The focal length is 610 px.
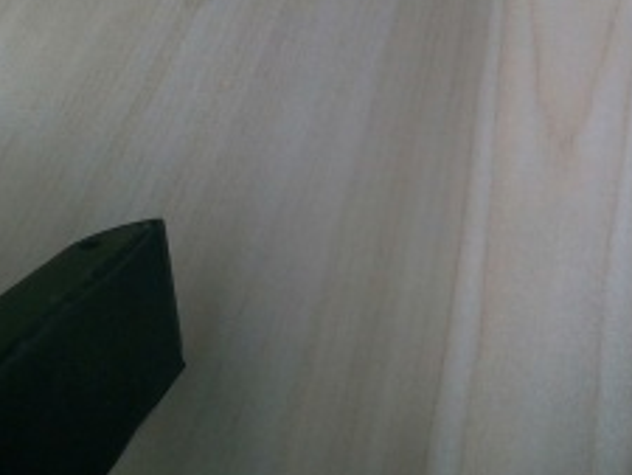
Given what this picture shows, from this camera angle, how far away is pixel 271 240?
0.352 ft

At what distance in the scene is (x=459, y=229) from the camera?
0.103 metres

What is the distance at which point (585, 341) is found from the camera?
0.305 ft

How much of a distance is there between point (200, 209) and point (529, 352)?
6.1cm

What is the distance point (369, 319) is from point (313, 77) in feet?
0.165

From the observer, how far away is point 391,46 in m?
0.121

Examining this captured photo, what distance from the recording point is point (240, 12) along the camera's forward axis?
0.129 meters

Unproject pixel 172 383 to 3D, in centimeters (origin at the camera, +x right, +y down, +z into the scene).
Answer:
(-2.2, 2.3, 10.1)

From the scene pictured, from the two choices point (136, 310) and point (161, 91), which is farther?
point (161, 91)

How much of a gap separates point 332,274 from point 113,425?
4.1 centimetres

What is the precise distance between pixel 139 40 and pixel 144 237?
2.55 inches

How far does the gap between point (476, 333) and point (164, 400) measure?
5.0 centimetres

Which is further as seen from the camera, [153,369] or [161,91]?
[161,91]

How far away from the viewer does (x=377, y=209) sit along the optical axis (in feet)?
0.351

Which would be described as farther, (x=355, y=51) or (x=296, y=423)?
(x=355, y=51)

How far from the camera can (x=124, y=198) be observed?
0.376 feet

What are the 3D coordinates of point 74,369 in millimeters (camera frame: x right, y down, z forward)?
(-25, 14, 70)

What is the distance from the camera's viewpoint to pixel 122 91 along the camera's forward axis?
12.5cm

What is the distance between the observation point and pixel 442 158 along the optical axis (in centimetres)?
10.9

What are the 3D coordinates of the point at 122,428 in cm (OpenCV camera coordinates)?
(-2.3, 2.3, 7.9)
